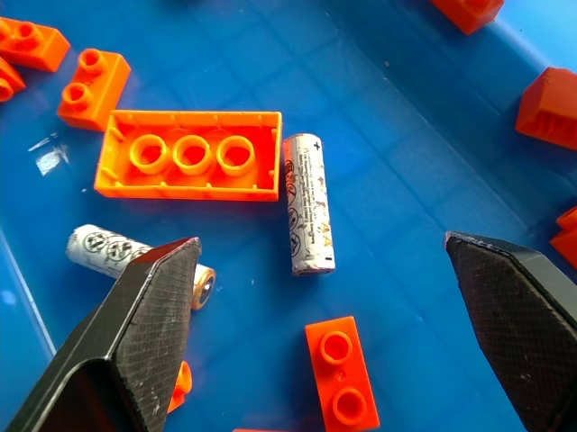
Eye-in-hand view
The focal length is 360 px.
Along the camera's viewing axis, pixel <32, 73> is 15.1 centimeters out.
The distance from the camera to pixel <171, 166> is 12.7 centimeters.
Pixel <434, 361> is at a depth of 10.9 centimeters.
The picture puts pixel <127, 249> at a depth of 11.2 centimeters.
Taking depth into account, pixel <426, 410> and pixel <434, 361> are 1.4 centimeters apart.
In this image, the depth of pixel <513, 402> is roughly 7.2 centimeters.
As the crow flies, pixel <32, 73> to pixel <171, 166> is 8.4 centimeters.
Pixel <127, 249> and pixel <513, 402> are 10.7 centimeters apart.
